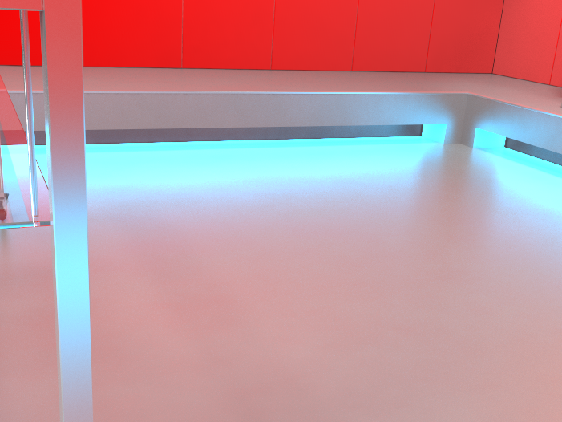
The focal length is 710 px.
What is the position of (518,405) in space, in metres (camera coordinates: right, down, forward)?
(0.42, 0.35, 1.26)

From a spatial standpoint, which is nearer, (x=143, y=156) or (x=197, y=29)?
(x=143, y=156)

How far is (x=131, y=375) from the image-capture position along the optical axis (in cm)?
127

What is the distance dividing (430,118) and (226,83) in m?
0.99

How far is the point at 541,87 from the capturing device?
13.0 feet

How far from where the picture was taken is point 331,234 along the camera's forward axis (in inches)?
82.8

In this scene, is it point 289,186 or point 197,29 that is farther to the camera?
point 197,29

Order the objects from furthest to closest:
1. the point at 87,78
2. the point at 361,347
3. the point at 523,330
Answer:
the point at 87,78, the point at 523,330, the point at 361,347

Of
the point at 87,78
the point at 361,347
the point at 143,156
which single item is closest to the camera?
the point at 361,347

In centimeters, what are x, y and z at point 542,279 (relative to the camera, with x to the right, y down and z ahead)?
(68, 18, 186)

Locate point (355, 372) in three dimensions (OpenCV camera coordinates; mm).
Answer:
(141, 306, 1334)

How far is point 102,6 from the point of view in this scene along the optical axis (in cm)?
348

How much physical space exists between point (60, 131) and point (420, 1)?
13.0 feet

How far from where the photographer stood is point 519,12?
4267 millimetres

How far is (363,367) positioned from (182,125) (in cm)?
184

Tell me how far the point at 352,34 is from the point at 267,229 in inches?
88.3

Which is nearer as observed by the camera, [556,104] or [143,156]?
[143,156]

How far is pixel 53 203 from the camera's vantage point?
0.52 metres

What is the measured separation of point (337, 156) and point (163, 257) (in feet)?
4.76

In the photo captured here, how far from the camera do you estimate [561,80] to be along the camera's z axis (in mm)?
3994

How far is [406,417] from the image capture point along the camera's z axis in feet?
3.94

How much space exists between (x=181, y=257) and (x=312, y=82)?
74.1 inches

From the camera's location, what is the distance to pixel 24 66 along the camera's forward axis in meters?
0.57
